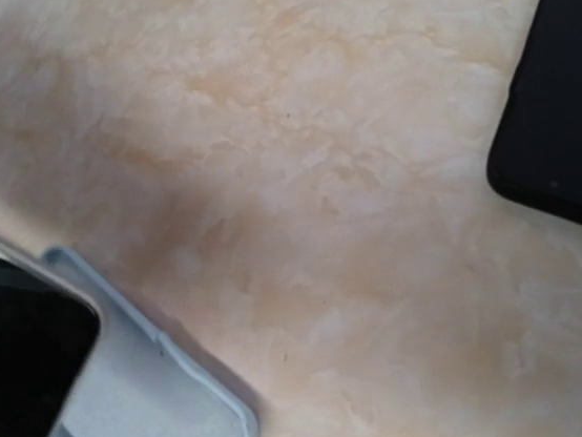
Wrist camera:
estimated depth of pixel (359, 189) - 24.6 centimetres
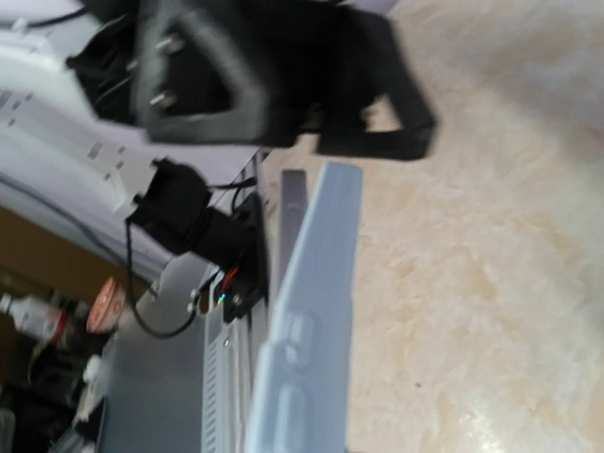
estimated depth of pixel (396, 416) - 28.2 centimetres
